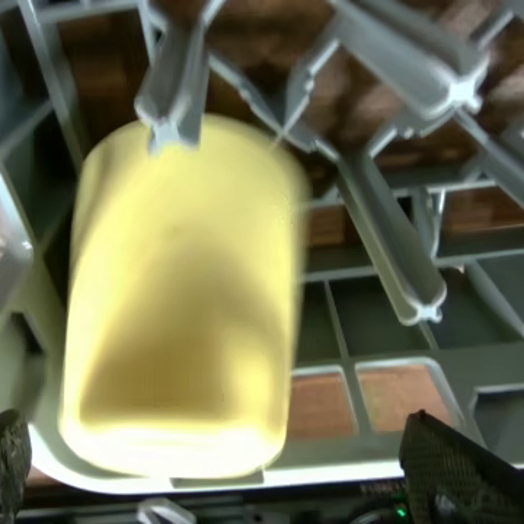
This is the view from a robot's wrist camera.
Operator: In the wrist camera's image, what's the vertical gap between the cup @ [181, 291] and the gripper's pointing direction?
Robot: 1.6 centimeters up.
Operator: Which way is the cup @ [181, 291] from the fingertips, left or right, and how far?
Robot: 0.8 centimeters to the left.
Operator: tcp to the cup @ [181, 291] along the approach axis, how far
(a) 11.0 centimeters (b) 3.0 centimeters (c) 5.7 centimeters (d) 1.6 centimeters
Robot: b
